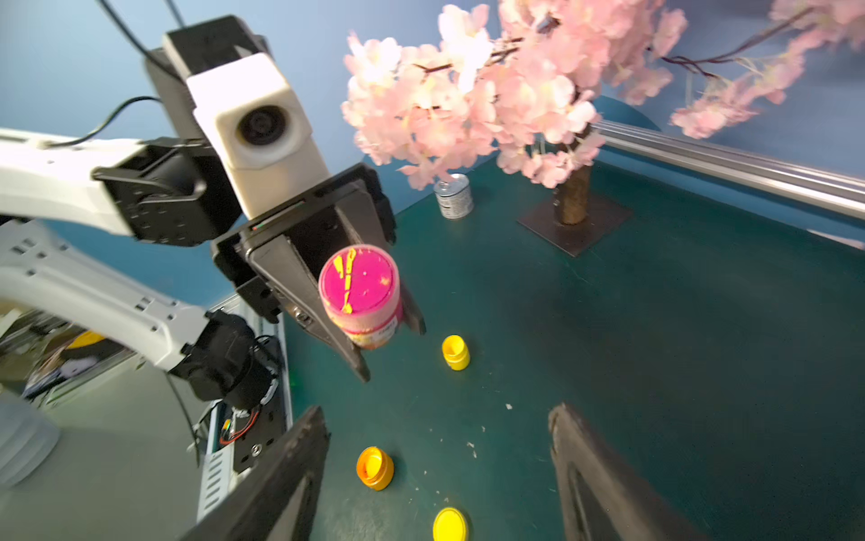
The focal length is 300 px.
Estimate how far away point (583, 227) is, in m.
0.54
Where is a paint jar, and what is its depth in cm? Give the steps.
Pixel: (358, 280)
Edges: (322, 300), (399, 294)
Apparent span = √((399 − 322)² + (300 − 294)²) = 77 px
Real span ≈ 2.8 cm
Depth = focal length × real span ÷ apparent span = 300 × 2.8 ÷ 77 = 10.9 cm
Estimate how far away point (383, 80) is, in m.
0.25
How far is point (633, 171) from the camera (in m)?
0.61
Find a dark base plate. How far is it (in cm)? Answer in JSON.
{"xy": [608, 215], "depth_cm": 53.9}
